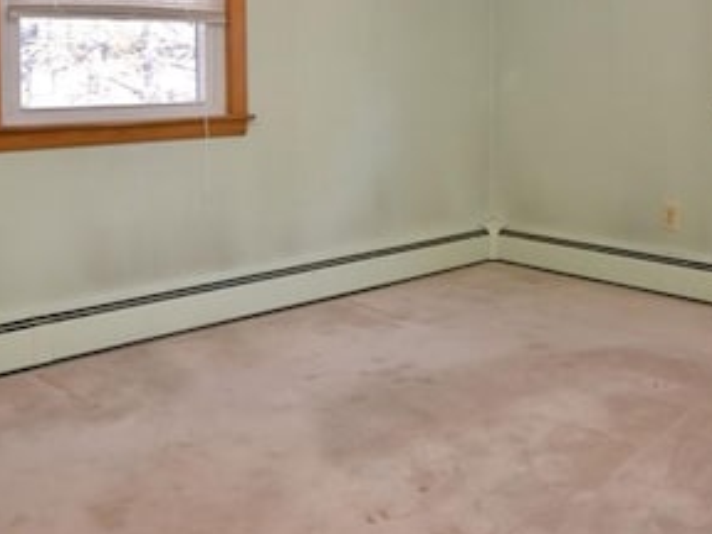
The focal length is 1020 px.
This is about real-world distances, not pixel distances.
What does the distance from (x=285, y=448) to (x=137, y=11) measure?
6.07ft

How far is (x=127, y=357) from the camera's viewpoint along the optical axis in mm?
3875

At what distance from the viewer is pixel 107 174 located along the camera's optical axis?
396 cm

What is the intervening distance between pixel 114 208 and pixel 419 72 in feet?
5.46

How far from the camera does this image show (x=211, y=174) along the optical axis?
167 inches

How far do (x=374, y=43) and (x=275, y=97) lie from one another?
0.62 meters

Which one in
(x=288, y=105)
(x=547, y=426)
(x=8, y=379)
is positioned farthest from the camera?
(x=288, y=105)

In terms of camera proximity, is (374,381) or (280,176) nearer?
(374,381)

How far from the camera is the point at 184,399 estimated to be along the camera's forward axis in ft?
11.1

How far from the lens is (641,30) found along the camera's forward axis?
4.47 m

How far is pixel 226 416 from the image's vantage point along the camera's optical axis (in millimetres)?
3216

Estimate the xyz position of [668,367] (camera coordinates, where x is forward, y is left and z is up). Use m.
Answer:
(3.47, -1.09, -0.35)

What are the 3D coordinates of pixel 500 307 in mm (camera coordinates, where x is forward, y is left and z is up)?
(4391, -626, -176)

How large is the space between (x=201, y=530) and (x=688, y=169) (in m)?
2.82

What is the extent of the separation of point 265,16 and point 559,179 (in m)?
1.66

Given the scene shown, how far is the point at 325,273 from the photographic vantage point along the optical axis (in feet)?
15.1

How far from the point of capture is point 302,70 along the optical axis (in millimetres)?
4459

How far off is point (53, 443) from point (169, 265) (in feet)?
4.01

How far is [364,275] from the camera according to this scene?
15.6 ft

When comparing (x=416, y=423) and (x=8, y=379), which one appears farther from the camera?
(x=8, y=379)

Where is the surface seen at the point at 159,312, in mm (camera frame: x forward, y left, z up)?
(4112, 741, -168)

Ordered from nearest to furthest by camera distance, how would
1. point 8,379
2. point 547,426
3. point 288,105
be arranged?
point 547,426, point 8,379, point 288,105

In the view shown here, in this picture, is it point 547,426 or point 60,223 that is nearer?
point 547,426
